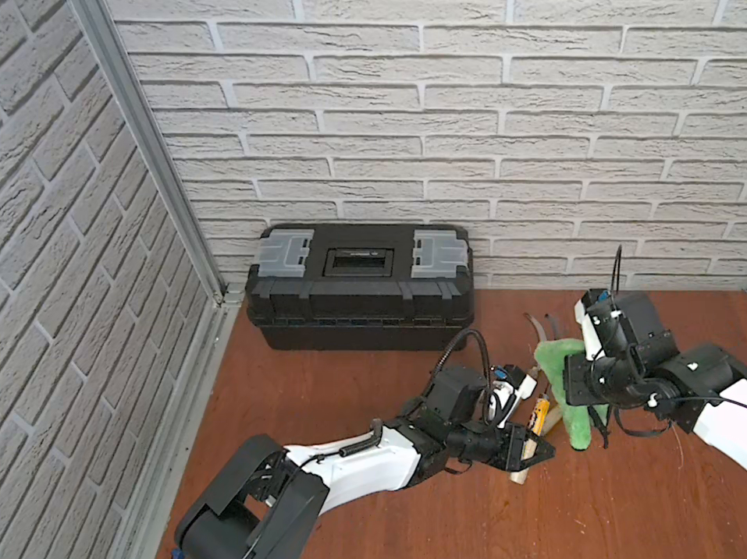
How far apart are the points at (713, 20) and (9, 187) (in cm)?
98.6
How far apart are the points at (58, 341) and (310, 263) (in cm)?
40.4
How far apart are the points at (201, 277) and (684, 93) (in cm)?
99.8
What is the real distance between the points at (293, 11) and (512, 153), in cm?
41.8
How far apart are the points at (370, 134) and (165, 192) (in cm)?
39.7
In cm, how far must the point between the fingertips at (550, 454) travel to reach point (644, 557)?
22.6
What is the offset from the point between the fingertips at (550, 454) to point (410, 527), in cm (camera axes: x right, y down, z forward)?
-21.4, 12.7, 5.8
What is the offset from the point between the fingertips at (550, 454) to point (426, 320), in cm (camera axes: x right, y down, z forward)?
-19.5, -21.0, 18.4
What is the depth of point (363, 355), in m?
1.12
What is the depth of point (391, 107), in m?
0.96
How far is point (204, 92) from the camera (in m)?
0.93
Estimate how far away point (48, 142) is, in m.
0.75
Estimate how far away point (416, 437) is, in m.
0.69
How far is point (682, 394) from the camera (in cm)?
53.4
